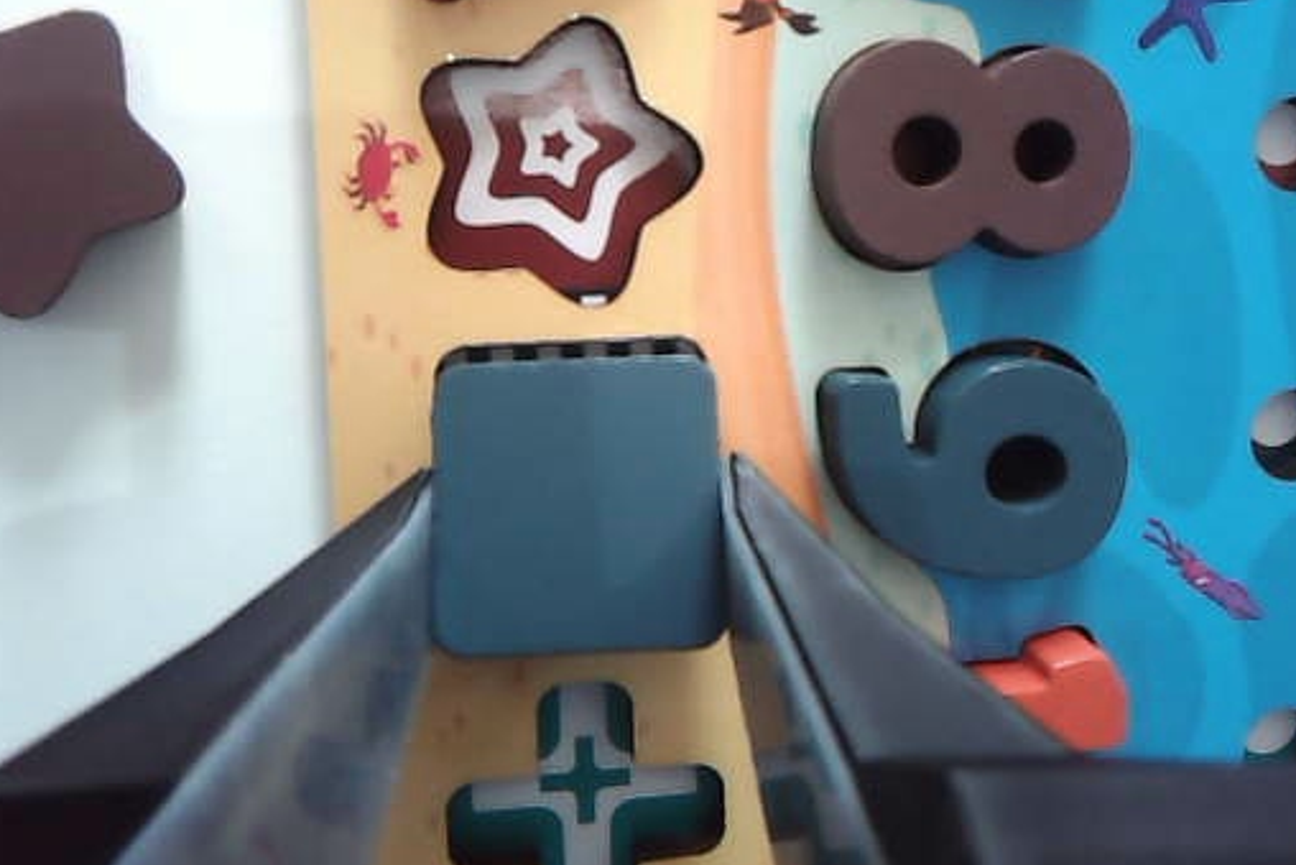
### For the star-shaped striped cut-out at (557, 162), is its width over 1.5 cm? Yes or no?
Yes.

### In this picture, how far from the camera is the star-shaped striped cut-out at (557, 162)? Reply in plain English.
From the lens, the star-shaped striped cut-out at (557, 162) is about 145 mm away.

